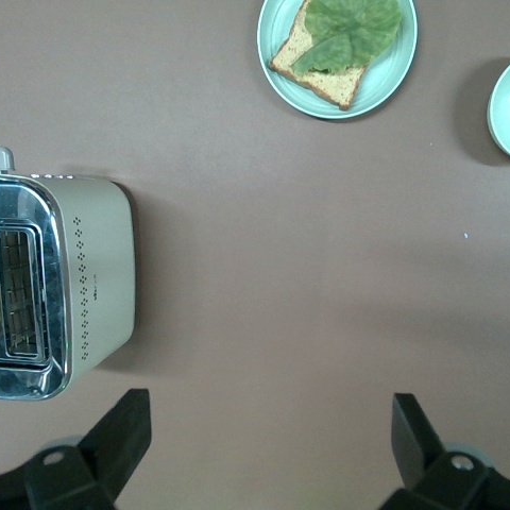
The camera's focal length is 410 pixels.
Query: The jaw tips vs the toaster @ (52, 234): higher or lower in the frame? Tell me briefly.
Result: The jaw tips are lower in the frame.
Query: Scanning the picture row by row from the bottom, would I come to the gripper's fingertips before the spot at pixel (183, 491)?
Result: Nope.
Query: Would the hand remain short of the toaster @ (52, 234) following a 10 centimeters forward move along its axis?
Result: yep
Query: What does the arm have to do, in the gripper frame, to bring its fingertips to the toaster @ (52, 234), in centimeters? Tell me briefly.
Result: It's 24.5 centimeters left, 6.5 centimeters up and 26.7 centimeters forward.
